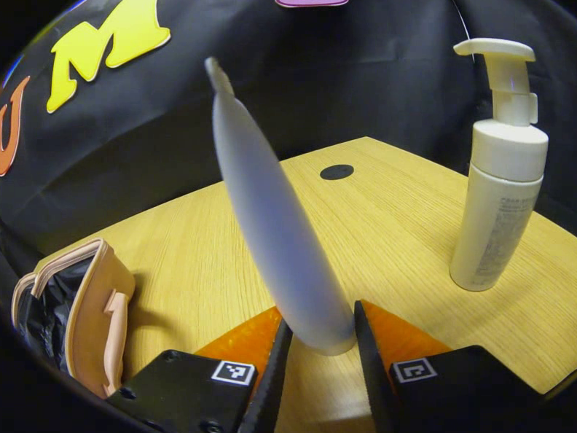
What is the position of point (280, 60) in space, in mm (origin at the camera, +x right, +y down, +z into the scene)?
(-30, -320, 330)

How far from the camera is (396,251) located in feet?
0.607

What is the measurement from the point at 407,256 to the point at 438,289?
4.6cm

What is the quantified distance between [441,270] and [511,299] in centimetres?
7.0

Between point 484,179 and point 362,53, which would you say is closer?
point 484,179

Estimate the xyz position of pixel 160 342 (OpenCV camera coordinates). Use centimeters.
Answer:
(-12.6, 13.2, 16.0)

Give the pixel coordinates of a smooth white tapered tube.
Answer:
(274, 225)

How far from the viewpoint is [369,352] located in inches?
3.23

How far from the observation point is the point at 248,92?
13.99 inches

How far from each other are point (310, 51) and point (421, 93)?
270 mm

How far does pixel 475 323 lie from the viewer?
10.4 cm

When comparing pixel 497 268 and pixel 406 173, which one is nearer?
pixel 497 268

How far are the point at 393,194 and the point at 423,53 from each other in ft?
1.357

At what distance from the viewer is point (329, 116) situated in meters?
0.416

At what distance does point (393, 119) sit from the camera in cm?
43.3

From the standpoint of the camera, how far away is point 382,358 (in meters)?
0.073

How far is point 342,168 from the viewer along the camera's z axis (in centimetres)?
34.6

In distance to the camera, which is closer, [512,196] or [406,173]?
[512,196]
